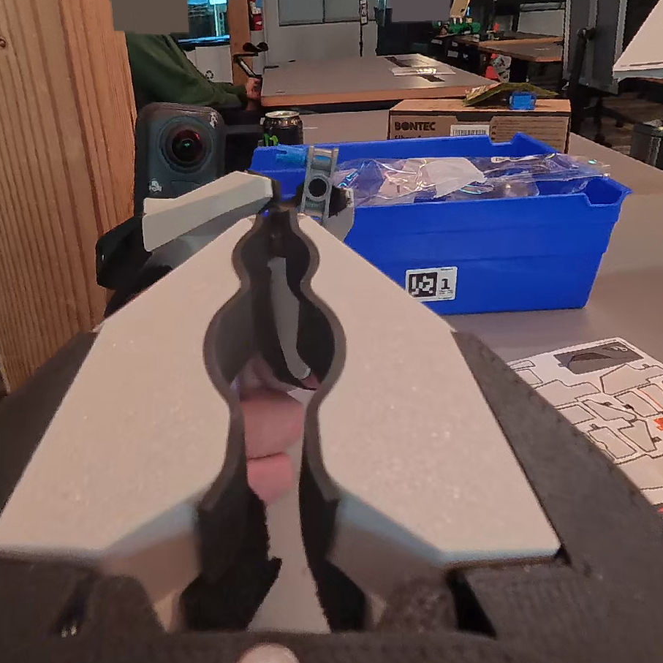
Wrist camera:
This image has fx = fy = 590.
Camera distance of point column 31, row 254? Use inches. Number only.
24.1
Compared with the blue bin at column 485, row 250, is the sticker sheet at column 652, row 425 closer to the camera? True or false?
True.
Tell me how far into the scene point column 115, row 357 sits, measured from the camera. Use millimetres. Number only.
87
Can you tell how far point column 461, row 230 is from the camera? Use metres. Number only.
0.446
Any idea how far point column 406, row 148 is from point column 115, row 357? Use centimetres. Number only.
58.6
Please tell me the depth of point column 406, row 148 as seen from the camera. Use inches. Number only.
24.6
